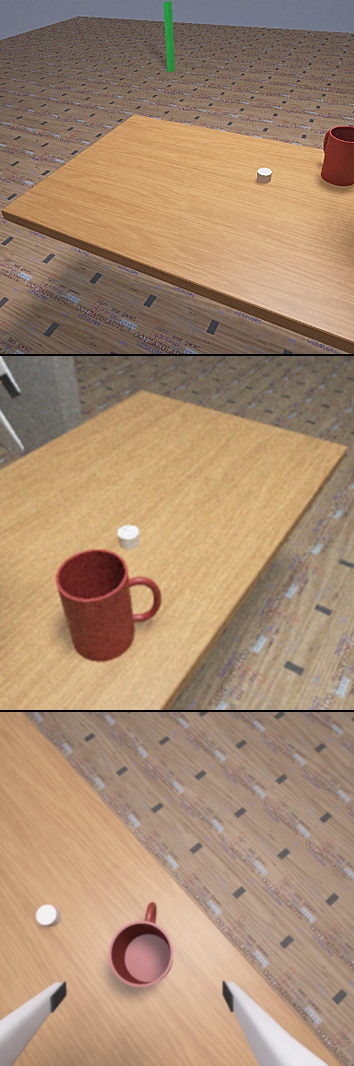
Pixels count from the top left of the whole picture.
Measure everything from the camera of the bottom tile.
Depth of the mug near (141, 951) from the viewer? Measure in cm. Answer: ~46.8 centimetres
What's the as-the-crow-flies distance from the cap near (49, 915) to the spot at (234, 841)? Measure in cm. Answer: ~94.5 centimetres
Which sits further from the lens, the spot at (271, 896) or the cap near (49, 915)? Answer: the spot at (271, 896)
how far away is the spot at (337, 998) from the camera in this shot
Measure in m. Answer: ~1.087 metres
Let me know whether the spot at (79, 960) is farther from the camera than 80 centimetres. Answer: no
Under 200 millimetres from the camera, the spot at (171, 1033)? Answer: no
